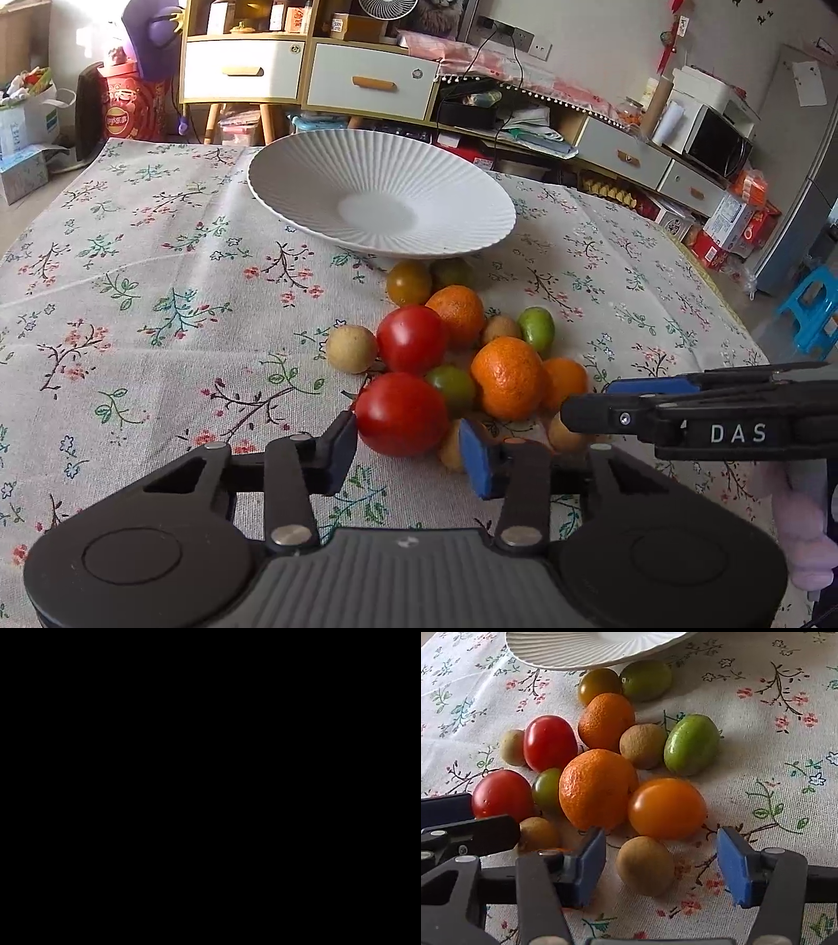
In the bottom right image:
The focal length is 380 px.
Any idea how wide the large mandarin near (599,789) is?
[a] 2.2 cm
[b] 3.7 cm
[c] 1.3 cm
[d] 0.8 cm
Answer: [b]
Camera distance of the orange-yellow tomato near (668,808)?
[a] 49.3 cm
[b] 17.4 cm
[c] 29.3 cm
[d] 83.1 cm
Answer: [b]
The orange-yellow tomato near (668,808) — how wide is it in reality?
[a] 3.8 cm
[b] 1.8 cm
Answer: [a]
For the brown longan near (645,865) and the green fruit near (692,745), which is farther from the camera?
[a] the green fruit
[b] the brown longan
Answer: [a]
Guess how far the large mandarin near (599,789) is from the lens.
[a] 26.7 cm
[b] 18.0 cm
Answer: [b]
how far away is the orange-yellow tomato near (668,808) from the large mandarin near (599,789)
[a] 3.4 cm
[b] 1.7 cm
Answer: [a]
